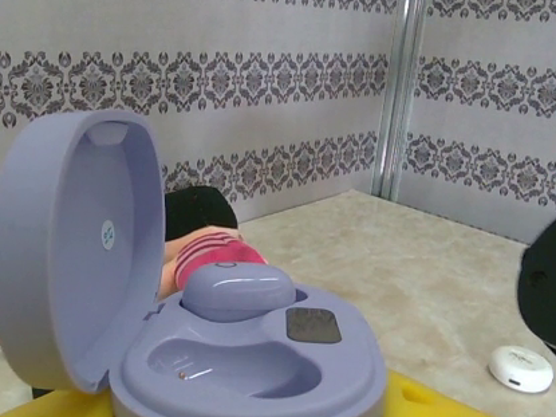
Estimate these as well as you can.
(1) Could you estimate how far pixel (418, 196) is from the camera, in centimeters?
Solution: 97.9 centimeters
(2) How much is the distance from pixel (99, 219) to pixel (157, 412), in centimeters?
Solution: 4.0 centimeters
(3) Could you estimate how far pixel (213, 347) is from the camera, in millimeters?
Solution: 81 millimeters
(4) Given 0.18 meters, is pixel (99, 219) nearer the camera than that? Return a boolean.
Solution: true
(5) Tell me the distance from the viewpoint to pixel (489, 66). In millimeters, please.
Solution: 849 millimeters
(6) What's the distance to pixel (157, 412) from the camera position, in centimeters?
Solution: 6.3 centimeters
